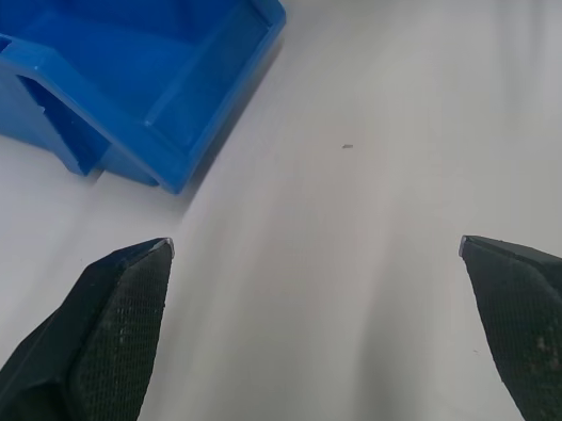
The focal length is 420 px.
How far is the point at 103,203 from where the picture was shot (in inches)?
8.01

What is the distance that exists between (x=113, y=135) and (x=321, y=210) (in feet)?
0.308

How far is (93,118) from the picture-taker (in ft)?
0.499

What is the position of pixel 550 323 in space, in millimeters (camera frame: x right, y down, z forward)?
(45, 19, 69)

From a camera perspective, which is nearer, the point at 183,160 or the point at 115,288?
the point at 115,288

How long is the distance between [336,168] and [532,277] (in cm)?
13.9

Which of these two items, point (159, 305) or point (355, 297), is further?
point (355, 297)

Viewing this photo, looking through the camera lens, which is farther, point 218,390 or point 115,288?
point 218,390

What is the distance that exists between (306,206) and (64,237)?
0.114 meters

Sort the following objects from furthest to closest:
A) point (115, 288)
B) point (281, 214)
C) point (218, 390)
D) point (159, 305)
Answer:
point (281, 214)
point (218, 390)
point (159, 305)
point (115, 288)

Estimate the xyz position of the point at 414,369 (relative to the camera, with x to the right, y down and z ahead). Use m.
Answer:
(0.050, 0.059, 0.155)

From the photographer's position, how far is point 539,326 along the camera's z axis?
0.236 ft

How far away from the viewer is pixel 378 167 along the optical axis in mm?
207

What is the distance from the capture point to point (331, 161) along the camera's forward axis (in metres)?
0.211

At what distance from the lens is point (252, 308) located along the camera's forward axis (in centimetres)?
17.2

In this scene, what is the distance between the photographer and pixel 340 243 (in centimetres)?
18.5

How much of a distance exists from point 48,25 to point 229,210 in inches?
7.78

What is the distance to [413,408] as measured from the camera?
0.148 meters

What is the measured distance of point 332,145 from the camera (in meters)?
0.216

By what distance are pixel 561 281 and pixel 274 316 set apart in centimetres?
11.5

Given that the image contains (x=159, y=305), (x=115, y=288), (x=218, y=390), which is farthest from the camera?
(x=218, y=390)

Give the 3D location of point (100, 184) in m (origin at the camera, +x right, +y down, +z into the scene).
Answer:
(-0.089, -0.013, 0.207)

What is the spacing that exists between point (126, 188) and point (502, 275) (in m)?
0.172
